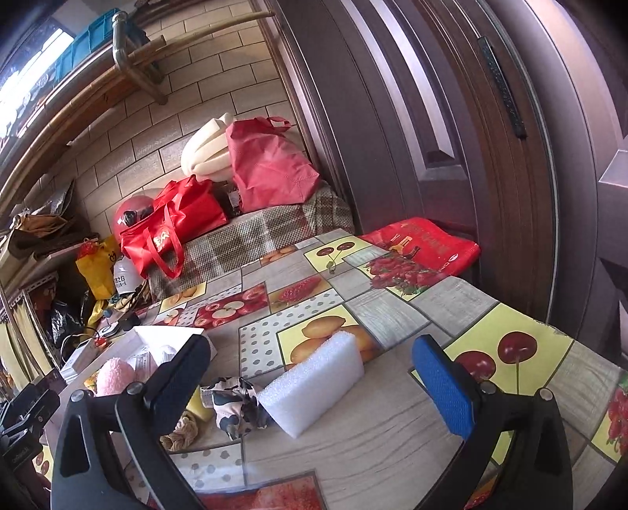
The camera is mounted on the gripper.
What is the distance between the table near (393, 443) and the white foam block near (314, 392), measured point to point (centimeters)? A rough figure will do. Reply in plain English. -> Straight-line distance, the table near (393, 443) to the white foam block near (314, 392): 7cm.
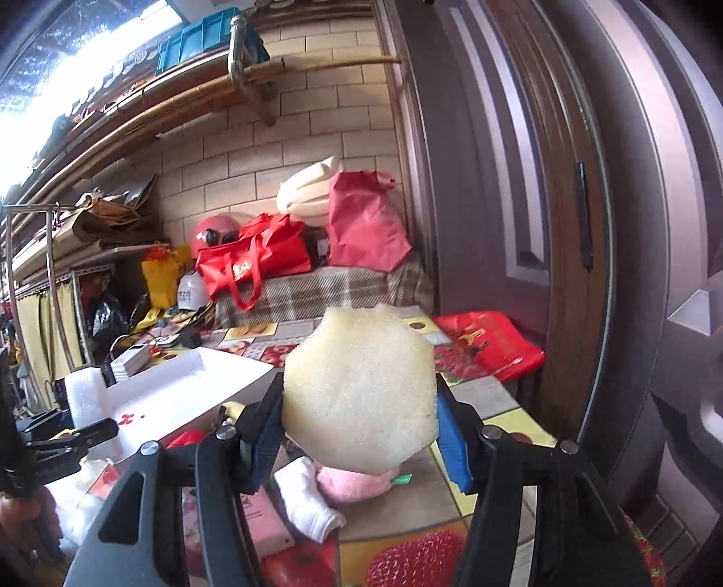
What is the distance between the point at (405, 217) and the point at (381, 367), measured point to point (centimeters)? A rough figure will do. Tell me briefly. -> Straight-line distance, the point at (405, 217) to the point at (381, 367): 102cm.
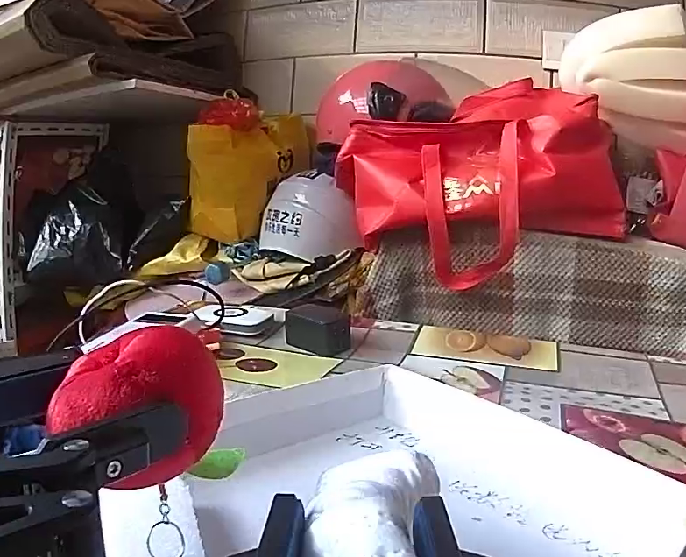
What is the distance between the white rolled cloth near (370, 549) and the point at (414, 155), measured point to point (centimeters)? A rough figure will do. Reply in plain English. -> Straight-line distance, the white rolled cloth near (370, 549) to the point at (414, 155): 72cm.
